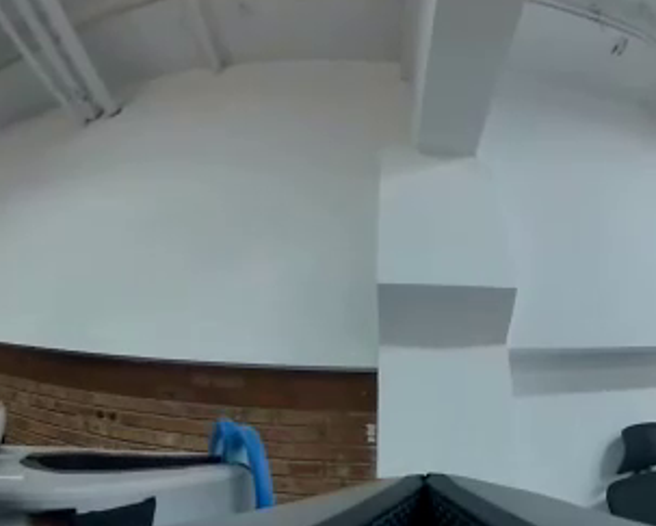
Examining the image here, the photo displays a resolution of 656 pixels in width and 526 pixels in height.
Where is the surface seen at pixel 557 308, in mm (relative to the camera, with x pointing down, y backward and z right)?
(139, -922, 775)

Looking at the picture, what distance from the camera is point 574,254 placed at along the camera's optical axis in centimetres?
100.6

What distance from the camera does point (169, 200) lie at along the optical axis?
4.797 ft

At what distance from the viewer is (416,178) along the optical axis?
1.044 meters

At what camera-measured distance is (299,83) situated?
1718mm

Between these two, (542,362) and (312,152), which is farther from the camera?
(312,152)

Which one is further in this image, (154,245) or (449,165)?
(154,245)

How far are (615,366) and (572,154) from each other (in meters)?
1.016

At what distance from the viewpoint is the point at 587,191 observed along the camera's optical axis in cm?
113.4

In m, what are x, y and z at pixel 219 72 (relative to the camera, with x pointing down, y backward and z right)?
(-1.108, -1.895, -0.675)

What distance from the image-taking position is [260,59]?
1.859 m

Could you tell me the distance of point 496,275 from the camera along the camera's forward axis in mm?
838

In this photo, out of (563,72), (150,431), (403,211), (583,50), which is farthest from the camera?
(563,72)

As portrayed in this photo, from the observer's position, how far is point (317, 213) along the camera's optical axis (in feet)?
4.230

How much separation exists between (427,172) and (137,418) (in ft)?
4.633

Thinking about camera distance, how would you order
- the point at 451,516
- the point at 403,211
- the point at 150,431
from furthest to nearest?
1. the point at 150,431
2. the point at 403,211
3. the point at 451,516

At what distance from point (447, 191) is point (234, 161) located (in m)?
0.956

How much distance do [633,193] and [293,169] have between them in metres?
1.564

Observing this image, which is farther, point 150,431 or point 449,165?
point 150,431

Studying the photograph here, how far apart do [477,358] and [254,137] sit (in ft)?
4.448

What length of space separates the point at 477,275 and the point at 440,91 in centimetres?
55.5

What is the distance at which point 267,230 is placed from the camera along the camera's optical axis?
1.292 meters

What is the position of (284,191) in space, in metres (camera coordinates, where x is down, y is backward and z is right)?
(-0.286, -1.369, -0.178)
